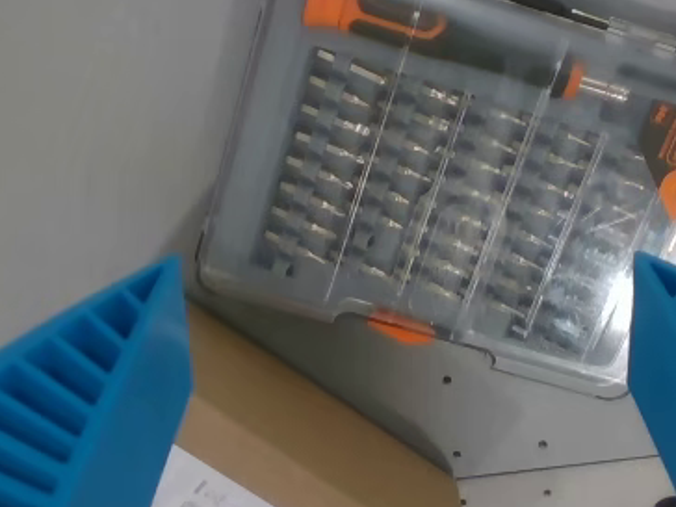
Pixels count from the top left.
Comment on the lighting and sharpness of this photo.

The photo is slightly soft and fairly evenly lit, with a bright glare at the right.

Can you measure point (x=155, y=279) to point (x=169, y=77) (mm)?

275mm

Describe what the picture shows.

A clear plastic case holding rows of screwdriver bits and a black and orange driver lies on a grey surface beside brown cardboard, with blue ribbed gripper fingers at the left and right edges.

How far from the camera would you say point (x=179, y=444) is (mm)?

393mm

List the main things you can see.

Clear case of screwdriver bits, black and orange handle, brown cardboard, white paper, grey surface, blue gripper fingers

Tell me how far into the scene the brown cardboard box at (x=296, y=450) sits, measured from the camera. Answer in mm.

402mm

